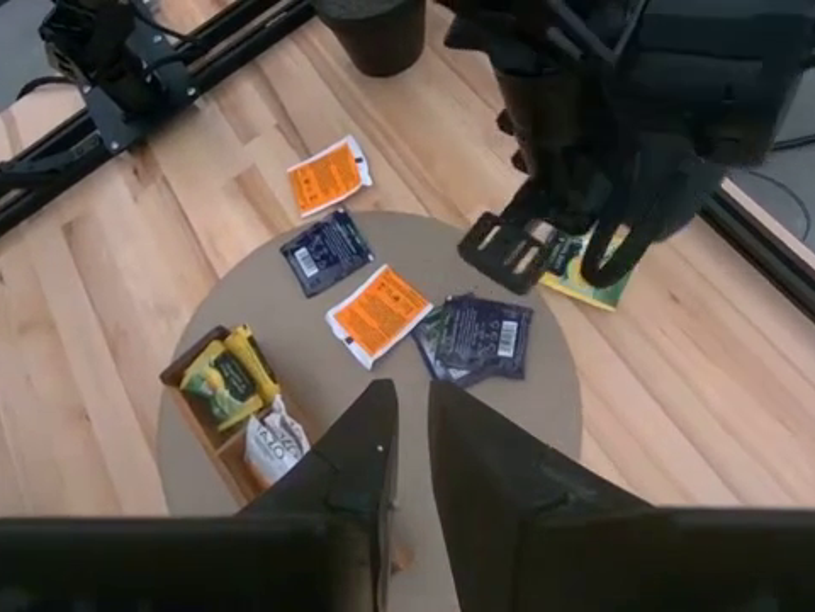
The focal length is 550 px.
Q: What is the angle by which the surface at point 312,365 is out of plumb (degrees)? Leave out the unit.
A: 90
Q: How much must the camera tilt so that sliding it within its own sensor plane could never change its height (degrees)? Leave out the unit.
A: 21
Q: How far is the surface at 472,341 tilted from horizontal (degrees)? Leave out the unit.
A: 3
